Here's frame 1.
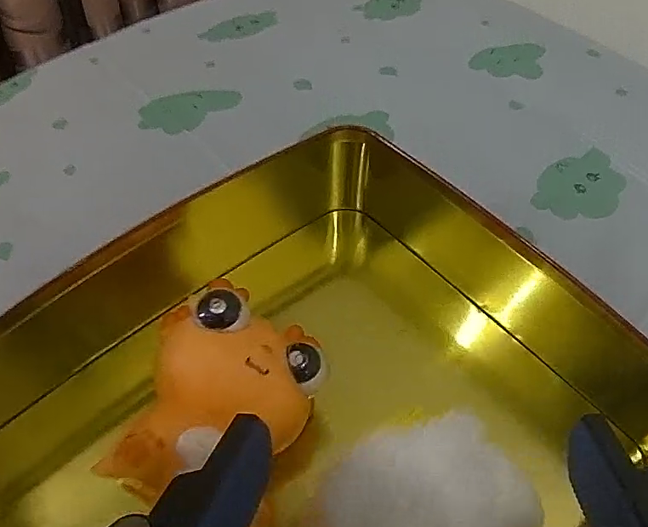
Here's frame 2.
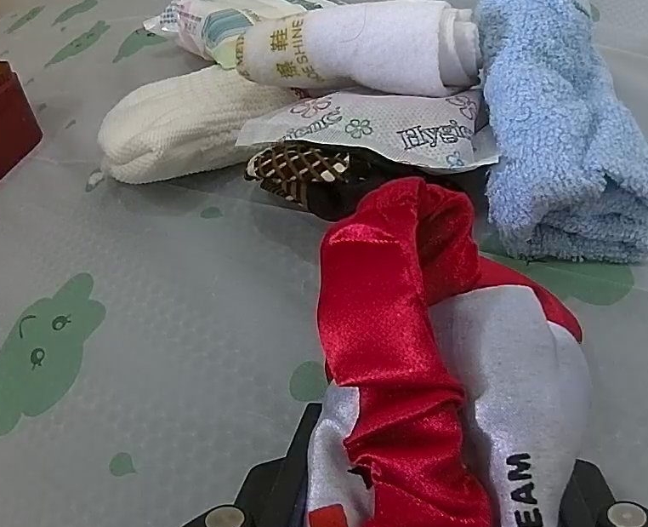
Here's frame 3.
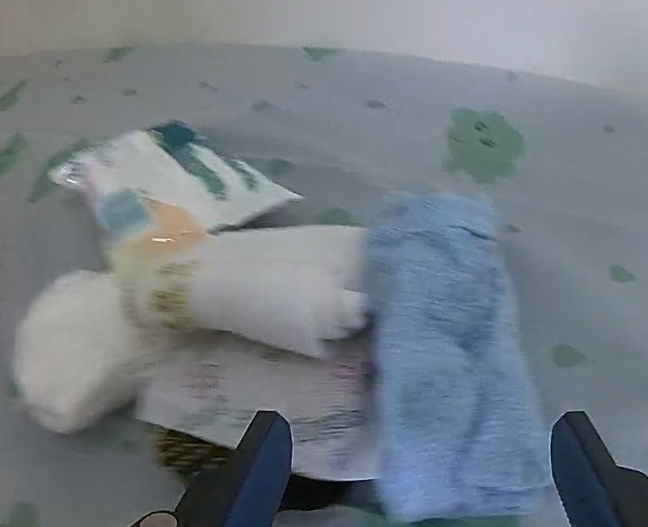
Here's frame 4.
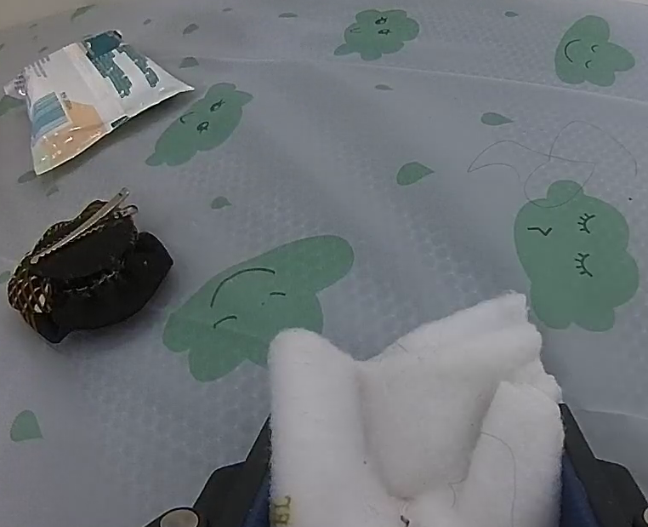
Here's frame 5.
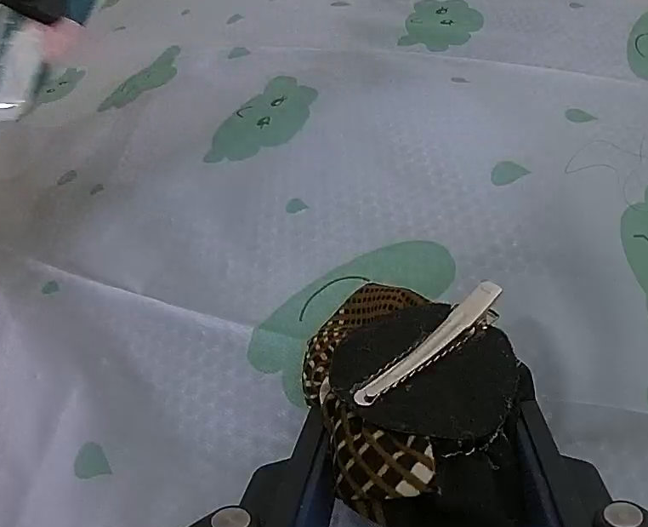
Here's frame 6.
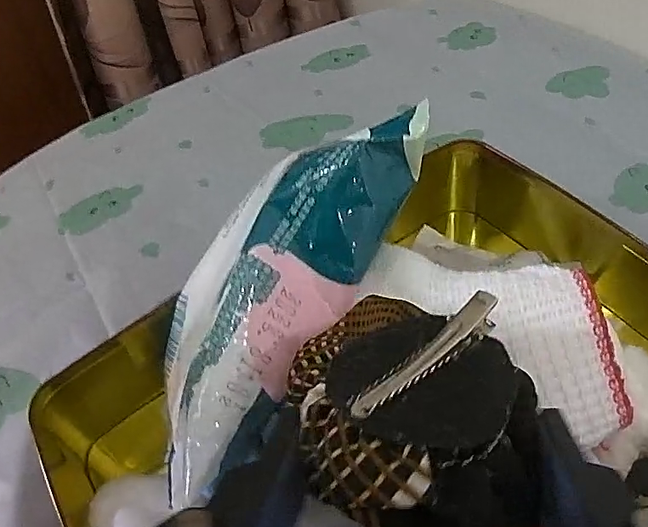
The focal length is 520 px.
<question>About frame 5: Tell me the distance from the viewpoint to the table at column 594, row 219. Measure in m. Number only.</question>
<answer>0.154</answer>
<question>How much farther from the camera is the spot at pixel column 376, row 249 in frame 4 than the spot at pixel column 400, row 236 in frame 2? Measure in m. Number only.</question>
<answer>0.084</answer>
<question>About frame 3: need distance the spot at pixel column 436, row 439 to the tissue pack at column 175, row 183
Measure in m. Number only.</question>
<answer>0.172</answer>
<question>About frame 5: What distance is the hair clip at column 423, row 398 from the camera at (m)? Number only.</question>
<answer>0.098</answer>
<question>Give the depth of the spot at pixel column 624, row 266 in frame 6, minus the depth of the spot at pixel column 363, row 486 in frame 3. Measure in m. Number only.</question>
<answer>0.030</answer>
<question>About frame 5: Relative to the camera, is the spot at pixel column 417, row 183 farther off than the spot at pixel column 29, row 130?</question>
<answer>no</answer>
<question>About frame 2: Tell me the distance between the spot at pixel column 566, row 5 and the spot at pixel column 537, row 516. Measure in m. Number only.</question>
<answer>0.161</answer>
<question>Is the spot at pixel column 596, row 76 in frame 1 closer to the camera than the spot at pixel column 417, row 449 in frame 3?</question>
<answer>no</answer>
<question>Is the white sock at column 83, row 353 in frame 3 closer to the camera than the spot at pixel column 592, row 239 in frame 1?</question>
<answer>yes</answer>
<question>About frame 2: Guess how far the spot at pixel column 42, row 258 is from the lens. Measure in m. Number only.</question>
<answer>0.194</answer>
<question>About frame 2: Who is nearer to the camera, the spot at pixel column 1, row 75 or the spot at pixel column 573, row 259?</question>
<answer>spot at pixel column 573, row 259</answer>
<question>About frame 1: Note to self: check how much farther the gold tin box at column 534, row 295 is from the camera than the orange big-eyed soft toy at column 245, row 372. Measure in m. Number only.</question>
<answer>0.026</answer>
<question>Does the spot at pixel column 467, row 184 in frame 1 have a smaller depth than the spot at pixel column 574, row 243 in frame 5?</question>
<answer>no</answer>
